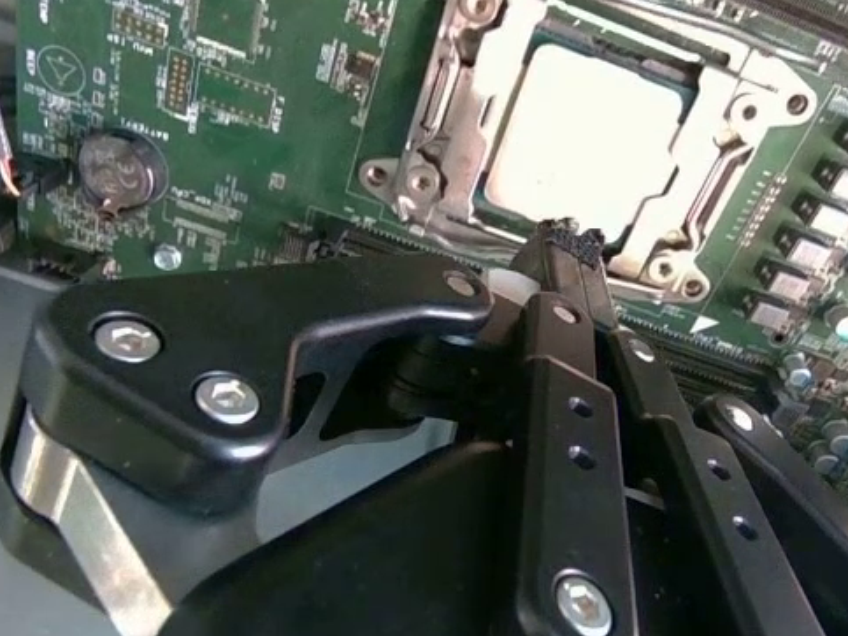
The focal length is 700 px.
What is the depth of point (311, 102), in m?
0.179
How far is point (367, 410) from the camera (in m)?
0.107
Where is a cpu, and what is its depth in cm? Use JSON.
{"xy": [589, 137], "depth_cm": 17.1}
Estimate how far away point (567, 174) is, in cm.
17.6
